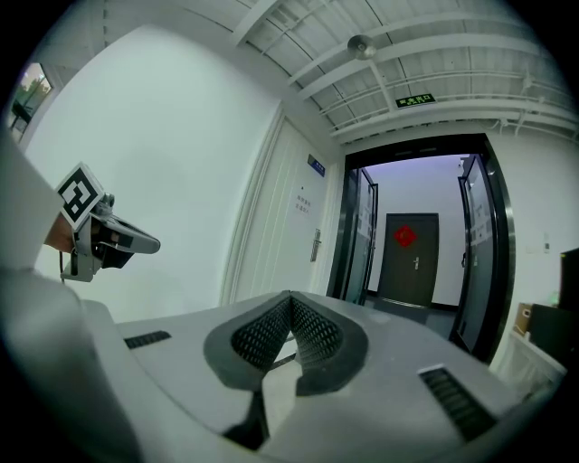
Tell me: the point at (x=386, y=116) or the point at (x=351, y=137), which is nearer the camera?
The point at (x=386, y=116).
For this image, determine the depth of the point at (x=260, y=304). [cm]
8.7 centimetres.
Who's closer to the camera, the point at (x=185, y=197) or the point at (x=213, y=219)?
The point at (x=185, y=197).
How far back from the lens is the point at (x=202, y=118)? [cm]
58.0 centimetres.
